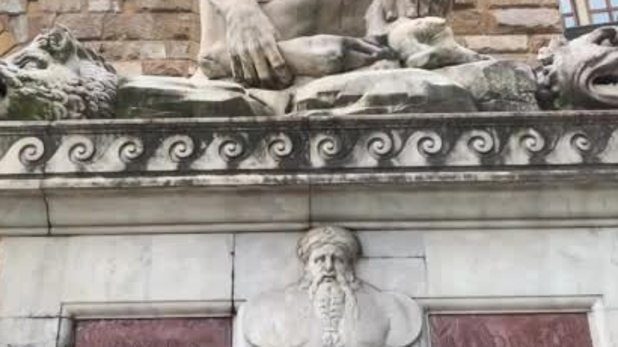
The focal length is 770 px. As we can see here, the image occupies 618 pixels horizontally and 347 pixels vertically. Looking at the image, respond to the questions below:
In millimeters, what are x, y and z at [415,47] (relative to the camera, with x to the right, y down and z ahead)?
(418, -495, 3012)

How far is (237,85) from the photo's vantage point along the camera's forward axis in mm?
2876

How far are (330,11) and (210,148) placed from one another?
50.6 inches

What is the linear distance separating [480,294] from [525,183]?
384mm

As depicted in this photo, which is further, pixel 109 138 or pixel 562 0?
pixel 562 0

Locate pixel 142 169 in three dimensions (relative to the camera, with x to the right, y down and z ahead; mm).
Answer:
(-538, -12, 2460)

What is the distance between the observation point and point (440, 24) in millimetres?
3067

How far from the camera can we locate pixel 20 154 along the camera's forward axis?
2.49 meters

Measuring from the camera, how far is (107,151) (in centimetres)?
249

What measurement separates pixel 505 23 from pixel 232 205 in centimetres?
626

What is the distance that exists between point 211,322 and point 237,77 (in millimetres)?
1078

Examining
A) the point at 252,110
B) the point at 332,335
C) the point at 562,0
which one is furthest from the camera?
the point at 562,0

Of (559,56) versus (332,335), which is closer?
(332,335)

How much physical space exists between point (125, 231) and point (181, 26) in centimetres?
589

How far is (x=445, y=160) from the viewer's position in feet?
8.14

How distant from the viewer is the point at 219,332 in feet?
7.83

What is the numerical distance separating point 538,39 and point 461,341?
20.6 feet

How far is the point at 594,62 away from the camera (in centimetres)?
274

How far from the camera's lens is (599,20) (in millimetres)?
20635

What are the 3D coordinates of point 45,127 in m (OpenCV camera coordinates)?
(-0.88, -0.15, 2.52)

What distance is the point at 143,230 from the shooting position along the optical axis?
253cm

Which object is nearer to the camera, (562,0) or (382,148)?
(382,148)

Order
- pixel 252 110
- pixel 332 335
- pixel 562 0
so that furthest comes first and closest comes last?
pixel 562 0, pixel 252 110, pixel 332 335
